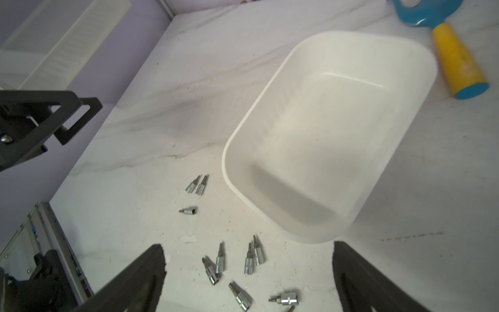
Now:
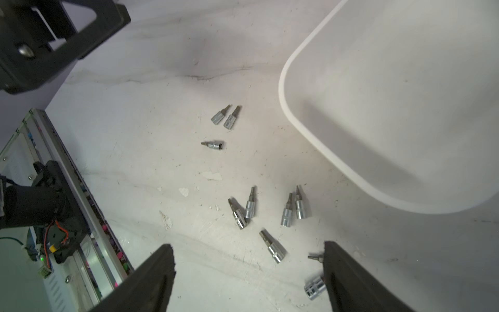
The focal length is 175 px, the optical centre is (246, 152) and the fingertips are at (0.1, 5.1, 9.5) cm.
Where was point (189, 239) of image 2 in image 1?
[171, 304]
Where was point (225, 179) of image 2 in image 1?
[200, 240]
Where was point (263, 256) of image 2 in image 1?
[234, 308]
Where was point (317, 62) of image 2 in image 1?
[253, 136]
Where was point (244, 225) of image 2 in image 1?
[215, 280]
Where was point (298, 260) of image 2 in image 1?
[262, 305]
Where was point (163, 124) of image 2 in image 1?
[149, 199]
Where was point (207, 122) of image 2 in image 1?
[183, 192]
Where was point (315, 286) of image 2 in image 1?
out of view
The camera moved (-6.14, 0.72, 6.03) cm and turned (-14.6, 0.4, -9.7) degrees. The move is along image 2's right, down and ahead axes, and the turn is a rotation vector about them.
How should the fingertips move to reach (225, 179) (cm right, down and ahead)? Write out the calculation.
Same point in image 1: (200, 240)
Lens distortion: small
With the camera's turn undone = (200, 240) rotated by (14.6, -0.4, 9.7) degrees = (193, 182)
Disparity in x = 193 - 225 = -32 px
Pixels from centre = 193 - 246 = -53 px
Depth = (focal length * move right - pixels from centre * move ahead) / disparity = (175 * (-6.14) - (-53) * 6.03) / (-32) = (-1074.5 - (-319.59)) / (-32) = -754.91 / (-32) = 23.6 cm
Right of the camera: about -2.7 cm
Down from the camera: about 3.3 cm
Offset = (right, down, depth) - fingertips = (-2.7, 3.3, 23.6) - (0.1, 5.1, 9.5) = (-2.8, -1.8, 14.1) cm
Between the fingers? no
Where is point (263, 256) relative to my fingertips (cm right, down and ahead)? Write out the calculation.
Same point in image 1: (234, 308)
Lens distortion: small
With the camera's turn undone = (234, 308) rotated by (14.6, -0.4, 9.7) degrees = (216, 238)
Disparity in x = 216 - 263 = -47 px
Pixels from centre = 216 - 246 = -30 px
Depth = (focal length * move right - pixels from centre * move ahead) / disparity = (175 * (-6.14) - (-30) * 6.03) / (-47) = (-1074.5 - (-180.9)) / (-47) = -893.6 / (-47) = 19.0 cm
Right of the camera: about 1.9 cm
Down from the camera: about 10.6 cm
Offset = (right, down, depth) - fingertips = (1.9, 10.6, 19.0) - (0.1, 5.1, 9.5) = (1.8, 5.5, 9.5) cm
Between the fingers? no
